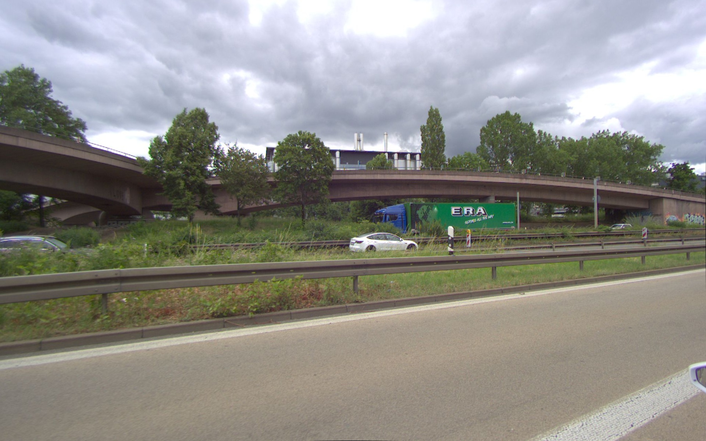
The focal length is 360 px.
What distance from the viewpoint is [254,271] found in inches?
234

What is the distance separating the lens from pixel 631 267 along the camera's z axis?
11.7 metres

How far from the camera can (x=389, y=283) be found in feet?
25.6

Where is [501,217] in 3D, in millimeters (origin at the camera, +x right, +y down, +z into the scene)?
(15862, -572, 39527)

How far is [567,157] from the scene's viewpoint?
68.0 meters

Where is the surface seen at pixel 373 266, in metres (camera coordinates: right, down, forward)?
(0.35, 0.81, 7.11)

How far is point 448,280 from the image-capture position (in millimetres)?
8210

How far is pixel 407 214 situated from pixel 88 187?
3333 cm

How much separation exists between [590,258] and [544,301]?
7.34 meters

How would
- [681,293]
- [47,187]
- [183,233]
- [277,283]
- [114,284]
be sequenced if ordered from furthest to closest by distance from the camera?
[47,187]
[183,233]
[681,293]
[277,283]
[114,284]

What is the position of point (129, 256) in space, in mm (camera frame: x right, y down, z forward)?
(-5837, 824, 9348)

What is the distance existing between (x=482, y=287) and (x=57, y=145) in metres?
34.8

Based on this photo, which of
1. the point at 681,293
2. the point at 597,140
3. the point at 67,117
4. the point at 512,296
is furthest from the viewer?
the point at 597,140

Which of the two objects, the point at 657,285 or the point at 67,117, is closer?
the point at 657,285

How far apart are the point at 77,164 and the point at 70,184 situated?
203 centimetres

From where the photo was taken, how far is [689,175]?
256 feet

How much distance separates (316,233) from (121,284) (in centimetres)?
1992

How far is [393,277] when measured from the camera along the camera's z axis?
8.62 meters

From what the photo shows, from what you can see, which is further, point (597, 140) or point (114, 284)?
point (597, 140)

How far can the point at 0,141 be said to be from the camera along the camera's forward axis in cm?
2556

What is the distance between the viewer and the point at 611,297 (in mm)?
7549

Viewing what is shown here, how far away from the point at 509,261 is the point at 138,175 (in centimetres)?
4848

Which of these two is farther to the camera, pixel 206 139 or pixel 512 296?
pixel 206 139
